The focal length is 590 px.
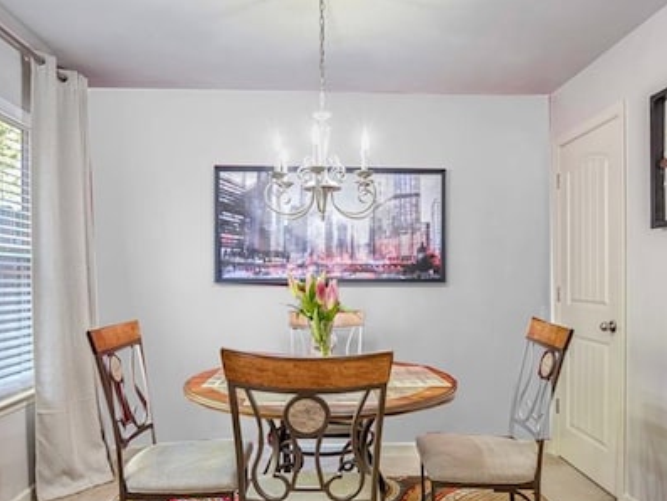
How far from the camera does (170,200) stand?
12.7 feet

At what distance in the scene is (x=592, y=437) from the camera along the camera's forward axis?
3255 millimetres

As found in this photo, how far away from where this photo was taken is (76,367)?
10.3 feet

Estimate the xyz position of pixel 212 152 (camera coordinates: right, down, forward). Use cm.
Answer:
(-79, -64, 389)

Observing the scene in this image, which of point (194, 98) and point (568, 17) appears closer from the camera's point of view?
point (568, 17)

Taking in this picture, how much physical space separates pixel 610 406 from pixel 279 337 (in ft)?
6.53

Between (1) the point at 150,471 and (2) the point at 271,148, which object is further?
(2) the point at 271,148

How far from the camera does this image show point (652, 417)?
2.68 metres

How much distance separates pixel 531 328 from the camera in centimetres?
258

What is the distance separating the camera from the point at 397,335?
388 cm

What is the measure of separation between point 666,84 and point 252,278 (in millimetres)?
2533

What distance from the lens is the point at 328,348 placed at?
8.16 feet

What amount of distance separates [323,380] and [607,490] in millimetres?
2197

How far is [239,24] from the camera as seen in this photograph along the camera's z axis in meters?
2.85

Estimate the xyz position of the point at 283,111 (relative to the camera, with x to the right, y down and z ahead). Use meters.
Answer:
(-0.33, -0.92, 3.91)

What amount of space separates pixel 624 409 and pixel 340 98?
2.52m

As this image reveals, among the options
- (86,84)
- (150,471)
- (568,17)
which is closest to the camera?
(150,471)

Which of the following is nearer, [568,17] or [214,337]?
[568,17]

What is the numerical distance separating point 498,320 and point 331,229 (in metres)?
1.27

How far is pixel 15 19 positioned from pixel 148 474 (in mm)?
2194

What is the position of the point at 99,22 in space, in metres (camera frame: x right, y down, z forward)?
(-1.11, -1.08, 2.84)

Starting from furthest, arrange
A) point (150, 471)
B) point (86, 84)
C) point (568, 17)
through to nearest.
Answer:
point (86, 84) > point (568, 17) > point (150, 471)

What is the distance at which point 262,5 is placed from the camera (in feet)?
8.71
